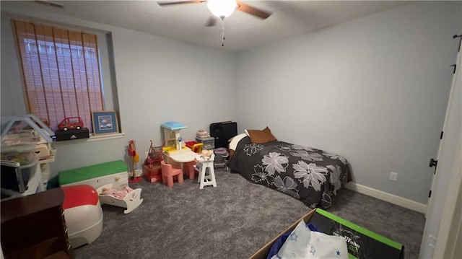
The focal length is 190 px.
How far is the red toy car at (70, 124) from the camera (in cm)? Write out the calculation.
Edges: (57, 125), (83, 123)
Real size ≈ 36.0 cm
Size in pixels = sqrt((83 - 57)^2 + (125 - 123)^2) = 26 px
Depth = focal length * real size / size in pixels = 190 * 36.0 / 26 = 263.1 cm
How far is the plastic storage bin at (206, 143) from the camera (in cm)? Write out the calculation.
Edges: (195, 140), (214, 140)
Real size ≈ 37.8 cm
Size in pixels = 214 - 195 = 19 px
Depth = focal length * real size / size in pixels = 190 * 37.8 / 19 = 378.0 cm
